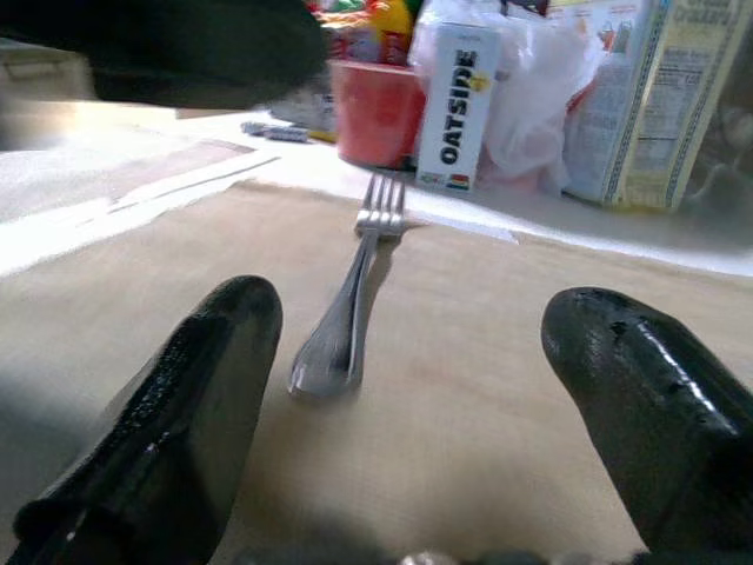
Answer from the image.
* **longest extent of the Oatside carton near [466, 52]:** 11.5cm
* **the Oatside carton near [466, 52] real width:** 4.5cm
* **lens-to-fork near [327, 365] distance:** 14.5cm
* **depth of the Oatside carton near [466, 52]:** 33.7cm
